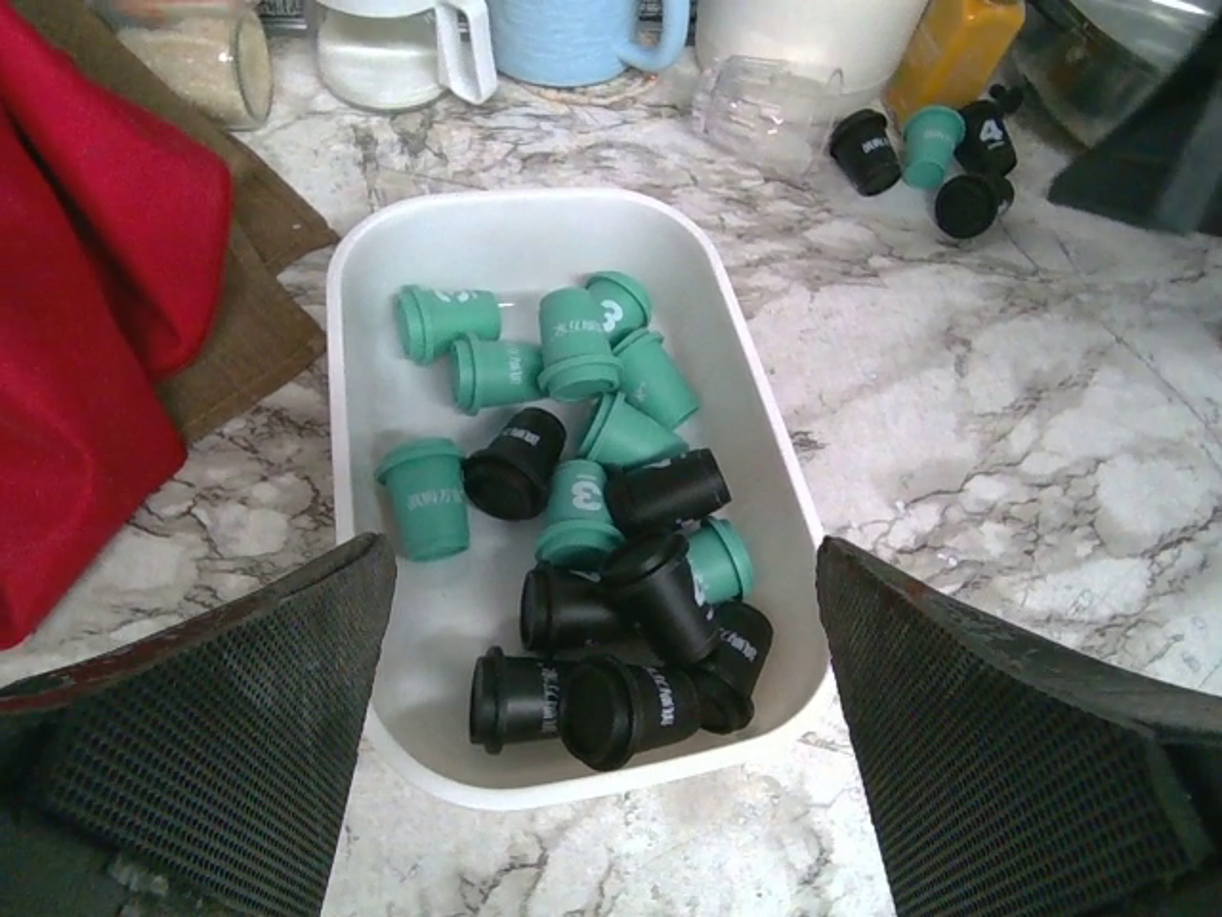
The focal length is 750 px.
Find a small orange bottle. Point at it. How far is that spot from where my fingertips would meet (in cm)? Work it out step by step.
Where the fingertips would meet: at (578, 551), depth ≈ 15.0 cm
Small orange bottle: at (961, 42), depth ≈ 43.5 cm
Ahead = object depth − fingertip depth = 43.5 − 15.0 = 28.5 cm
Right of the fingertips ≈ 21.3 cm
Down from the fingertips ≈ -26.4 cm
Distance = √(ahead² + right² + down²) = √(28.5² + 21.3² + (-26.4)²) = 44.3 cm
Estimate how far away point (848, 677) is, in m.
0.130
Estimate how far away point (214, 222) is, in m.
0.319
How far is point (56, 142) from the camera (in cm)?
26.3
